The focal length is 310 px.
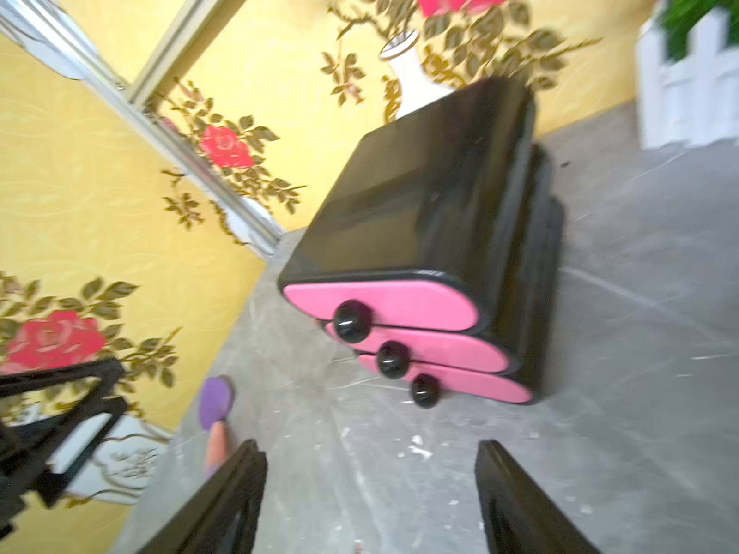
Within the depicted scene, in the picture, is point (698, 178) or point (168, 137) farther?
point (168, 137)

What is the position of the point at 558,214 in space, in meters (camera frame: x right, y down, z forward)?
(0.190, -0.058, 0.318)

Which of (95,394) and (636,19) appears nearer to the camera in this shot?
(95,394)

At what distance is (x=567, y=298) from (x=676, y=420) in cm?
11.6

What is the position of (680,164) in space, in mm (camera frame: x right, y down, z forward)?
(316, -107, 323)

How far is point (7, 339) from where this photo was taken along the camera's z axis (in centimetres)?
46.6

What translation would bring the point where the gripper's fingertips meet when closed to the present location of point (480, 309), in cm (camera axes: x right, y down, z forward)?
(6.5, -3.4, 8.6)

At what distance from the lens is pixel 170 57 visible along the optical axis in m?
0.51

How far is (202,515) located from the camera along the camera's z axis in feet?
0.21

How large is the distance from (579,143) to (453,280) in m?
0.37

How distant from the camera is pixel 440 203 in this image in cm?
19.9

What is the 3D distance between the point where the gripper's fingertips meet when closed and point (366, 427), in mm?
273

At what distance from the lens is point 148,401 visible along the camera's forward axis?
1.978 feet

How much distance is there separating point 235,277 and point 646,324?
769 mm

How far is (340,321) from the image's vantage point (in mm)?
222

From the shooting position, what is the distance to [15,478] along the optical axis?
0.17 metres

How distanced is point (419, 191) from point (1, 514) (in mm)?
305

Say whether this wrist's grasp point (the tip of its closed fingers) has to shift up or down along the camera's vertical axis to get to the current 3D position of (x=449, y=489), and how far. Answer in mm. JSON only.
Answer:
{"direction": "down", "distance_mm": 119}

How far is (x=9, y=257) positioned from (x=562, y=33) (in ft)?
2.80

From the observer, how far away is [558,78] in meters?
0.44

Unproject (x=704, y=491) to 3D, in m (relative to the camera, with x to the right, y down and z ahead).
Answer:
(0.204, 0.123, 0.193)

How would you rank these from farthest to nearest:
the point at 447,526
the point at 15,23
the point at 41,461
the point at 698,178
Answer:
the point at 15,23, the point at 698,178, the point at 447,526, the point at 41,461

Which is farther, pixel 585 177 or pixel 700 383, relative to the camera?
pixel 585 177

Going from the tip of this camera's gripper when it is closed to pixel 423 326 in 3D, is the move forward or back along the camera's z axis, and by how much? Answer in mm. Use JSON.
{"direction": "forward", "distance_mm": 124}

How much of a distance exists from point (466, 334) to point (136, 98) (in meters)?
0.74

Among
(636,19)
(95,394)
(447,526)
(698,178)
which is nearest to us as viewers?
(95,394)

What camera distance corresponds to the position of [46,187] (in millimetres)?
516
